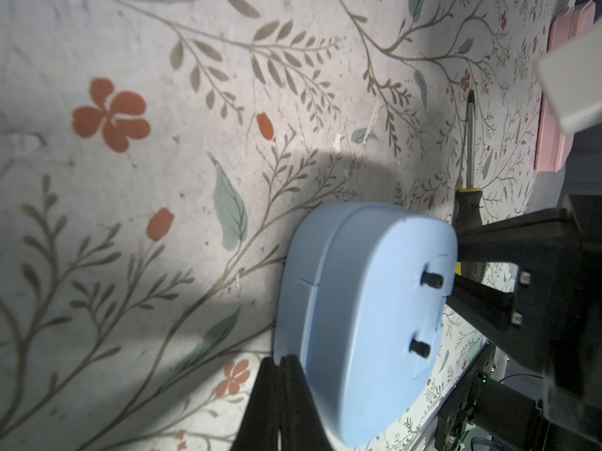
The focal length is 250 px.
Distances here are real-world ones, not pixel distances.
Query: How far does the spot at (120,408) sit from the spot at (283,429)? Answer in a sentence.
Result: The vector from the spot at (283,429) to the spot at (120,408) has a length of 0.050 metres.
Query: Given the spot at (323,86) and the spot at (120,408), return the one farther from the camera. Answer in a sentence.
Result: Of the spot at (323,86) and the spot at (120,408), the camera is farther from the spot at (323,86).
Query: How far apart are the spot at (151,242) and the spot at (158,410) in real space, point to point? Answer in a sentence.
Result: The straight-line distance between the spot at (151,242) and the spot at (158,410) is 0.054 metres.
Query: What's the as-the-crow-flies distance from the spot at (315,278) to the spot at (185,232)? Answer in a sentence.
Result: Measured in 3D, the distance from the spot at (315,278) to the spot at (185,232) is 0.049 metres.
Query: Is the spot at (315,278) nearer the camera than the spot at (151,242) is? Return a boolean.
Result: False
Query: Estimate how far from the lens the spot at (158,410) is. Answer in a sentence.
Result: The spot at (158,410) appears at a camera distance of 0.079 metres.
